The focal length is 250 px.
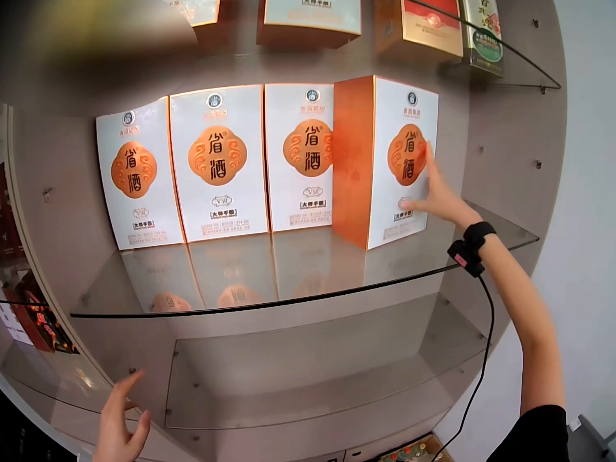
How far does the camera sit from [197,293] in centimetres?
52.6

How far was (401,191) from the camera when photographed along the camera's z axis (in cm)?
41.2

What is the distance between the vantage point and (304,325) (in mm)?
785

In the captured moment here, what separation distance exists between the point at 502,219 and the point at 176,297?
87.3 cm

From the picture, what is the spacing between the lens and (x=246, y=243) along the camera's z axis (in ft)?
1.665

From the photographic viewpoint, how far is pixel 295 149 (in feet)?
1.472

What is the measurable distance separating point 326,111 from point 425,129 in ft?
0.611

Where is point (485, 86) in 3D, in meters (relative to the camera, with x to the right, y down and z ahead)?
(0.530, -0.446, 0.531)

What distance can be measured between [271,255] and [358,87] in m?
0.365

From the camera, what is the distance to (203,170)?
0.426 m

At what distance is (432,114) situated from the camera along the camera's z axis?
1.290 ft

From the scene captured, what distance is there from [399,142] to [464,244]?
0.196 m

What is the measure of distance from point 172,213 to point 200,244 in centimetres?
8.6

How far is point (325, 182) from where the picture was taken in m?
0.486

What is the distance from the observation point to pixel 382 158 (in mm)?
372

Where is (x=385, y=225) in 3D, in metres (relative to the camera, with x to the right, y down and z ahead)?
(0.133, -0.010, 0.424)

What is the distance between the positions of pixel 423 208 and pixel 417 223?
3.30 inches

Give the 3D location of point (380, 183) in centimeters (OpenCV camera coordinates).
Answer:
(11.4, -7.6, 38.5)

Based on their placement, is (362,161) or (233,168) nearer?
(362,161)
